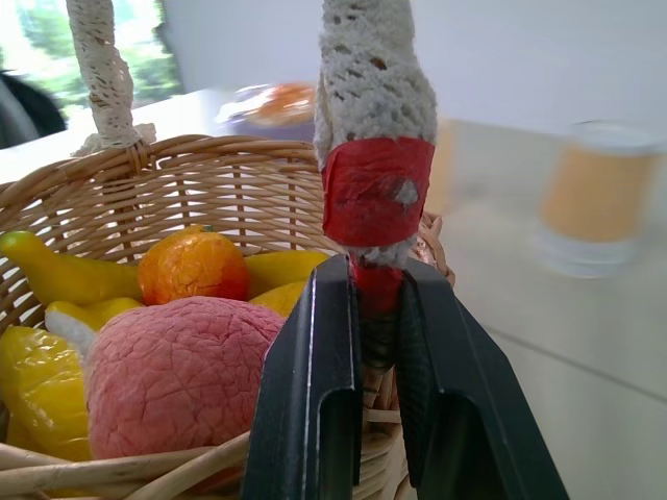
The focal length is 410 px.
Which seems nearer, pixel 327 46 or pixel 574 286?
pixel 327 46

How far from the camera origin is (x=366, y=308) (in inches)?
3.04

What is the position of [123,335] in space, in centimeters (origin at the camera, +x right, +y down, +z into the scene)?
(-5.9, 2.5, 11.8)

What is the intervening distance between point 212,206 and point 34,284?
10.5 centimetres

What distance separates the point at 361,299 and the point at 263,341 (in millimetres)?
57

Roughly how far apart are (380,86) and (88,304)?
21.0 centimetres

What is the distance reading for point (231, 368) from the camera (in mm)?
112

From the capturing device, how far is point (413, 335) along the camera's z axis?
68mm

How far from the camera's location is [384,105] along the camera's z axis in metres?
0.064

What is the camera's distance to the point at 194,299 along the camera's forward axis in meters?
0.134

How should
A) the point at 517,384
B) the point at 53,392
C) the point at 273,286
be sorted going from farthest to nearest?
1. the point at 273,286
2. the point at 53,392
3. the point at 517,384

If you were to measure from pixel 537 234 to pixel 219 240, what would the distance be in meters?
0.260

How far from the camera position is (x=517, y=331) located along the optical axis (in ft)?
0.858

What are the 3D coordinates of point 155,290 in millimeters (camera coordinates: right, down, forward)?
(-91, 21, 216)

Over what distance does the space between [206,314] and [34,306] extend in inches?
5.91

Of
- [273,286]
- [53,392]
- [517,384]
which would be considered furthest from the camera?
[273,286]

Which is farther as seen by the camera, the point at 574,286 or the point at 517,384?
the point at 574,286

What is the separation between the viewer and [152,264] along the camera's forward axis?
0.219 metres

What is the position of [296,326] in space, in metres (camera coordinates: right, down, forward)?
(-0.005, 0.013, 0.067)

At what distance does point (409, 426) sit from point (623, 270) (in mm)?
304

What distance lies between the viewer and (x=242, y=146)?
0.251 m

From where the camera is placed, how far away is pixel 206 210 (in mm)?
265
